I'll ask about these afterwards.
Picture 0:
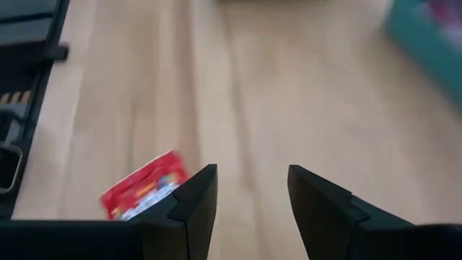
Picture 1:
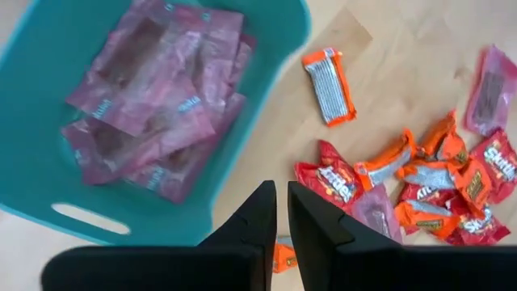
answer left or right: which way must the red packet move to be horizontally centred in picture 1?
left

